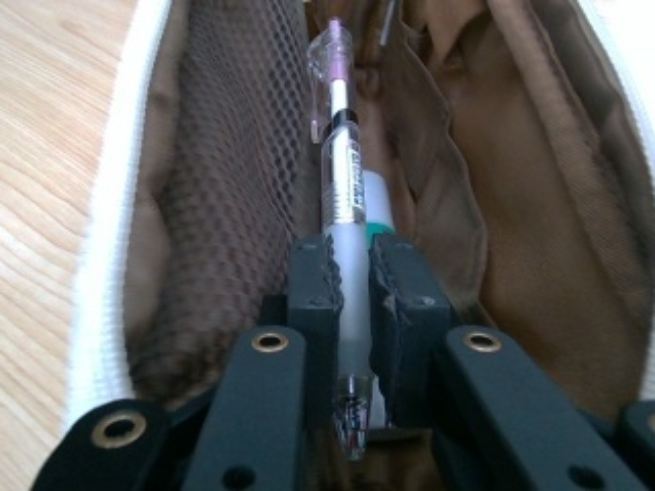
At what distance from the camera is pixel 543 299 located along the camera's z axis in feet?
0.323

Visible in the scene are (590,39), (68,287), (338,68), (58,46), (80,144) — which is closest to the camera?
(590,39)

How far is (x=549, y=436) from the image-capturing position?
0.052m

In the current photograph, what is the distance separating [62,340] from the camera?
0.564ft

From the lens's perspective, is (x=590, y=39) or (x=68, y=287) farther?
(x=68, y=287)

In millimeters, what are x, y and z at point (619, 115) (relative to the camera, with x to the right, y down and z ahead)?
(50, -22, 78)

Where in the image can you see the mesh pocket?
(228, 154)

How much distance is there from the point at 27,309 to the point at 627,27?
1.112 feet

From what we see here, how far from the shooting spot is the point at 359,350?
89 mm

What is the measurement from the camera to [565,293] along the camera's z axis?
9.3 centimetres

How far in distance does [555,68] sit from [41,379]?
192mm

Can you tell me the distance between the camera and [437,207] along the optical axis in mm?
150

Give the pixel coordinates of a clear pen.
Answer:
(342, 162)

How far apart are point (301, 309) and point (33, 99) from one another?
257mm

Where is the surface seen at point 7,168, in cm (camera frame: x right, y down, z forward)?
(-16.4, -3.9, 22.1)

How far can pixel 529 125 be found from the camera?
4.03 inches

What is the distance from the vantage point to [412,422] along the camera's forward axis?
0.078 m

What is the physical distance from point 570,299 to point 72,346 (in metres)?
0.171

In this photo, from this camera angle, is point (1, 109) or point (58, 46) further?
point (58, 46)
